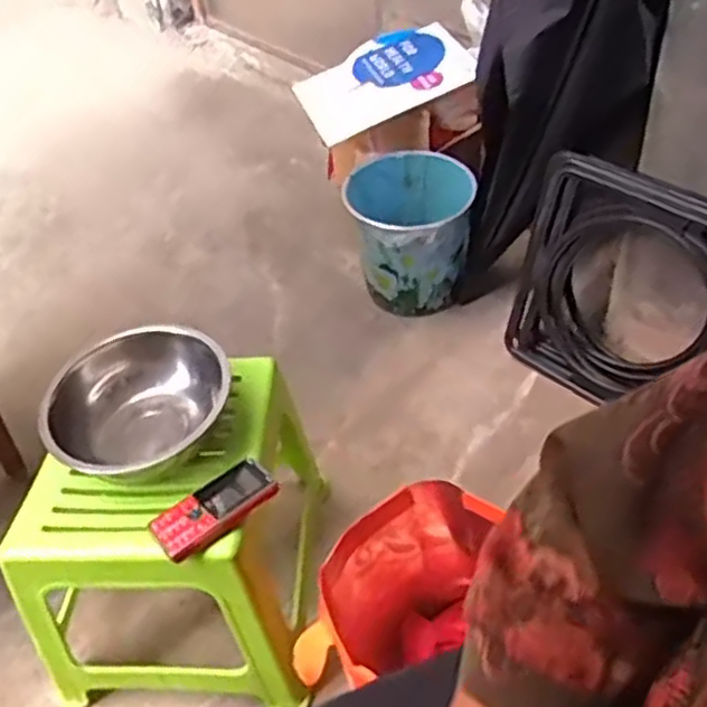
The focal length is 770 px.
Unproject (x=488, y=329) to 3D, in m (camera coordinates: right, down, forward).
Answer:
(0.211, -0.039, 1.205)

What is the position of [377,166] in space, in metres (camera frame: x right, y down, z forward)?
(0.041, -0.315, 1.272)

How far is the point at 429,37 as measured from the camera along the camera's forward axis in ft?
4.256

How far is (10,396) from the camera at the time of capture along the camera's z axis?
129.9 cm

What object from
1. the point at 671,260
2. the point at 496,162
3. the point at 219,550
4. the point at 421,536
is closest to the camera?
the point at 219,550

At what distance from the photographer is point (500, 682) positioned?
388 mm

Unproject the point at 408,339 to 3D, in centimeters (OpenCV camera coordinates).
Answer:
(8.9, -2.4, 124.6)

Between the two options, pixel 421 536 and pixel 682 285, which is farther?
pixel 682 285

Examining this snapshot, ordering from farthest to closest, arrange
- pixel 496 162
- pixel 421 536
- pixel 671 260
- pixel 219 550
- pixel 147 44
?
pixel 147 44 > pixel 496 162 > pixel 671 260 > pixel 421 536 > pixel 219 550

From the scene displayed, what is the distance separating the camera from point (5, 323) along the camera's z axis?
1.410 m

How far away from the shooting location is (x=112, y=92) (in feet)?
6.821

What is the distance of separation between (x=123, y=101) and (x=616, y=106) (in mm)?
1339

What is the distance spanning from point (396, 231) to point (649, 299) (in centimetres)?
37.8

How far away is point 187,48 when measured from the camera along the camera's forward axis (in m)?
2.000

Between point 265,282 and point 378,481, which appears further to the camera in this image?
point 265,282

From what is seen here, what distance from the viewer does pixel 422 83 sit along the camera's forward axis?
125.7 centimetres

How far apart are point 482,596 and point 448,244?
0.842 meters

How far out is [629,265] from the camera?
1.063 meters

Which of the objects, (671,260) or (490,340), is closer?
(671,260)

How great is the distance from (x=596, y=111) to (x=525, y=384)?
553mm

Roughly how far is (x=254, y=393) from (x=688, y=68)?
62.7cm

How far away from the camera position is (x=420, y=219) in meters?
1.281

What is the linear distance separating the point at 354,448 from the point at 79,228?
864 mm
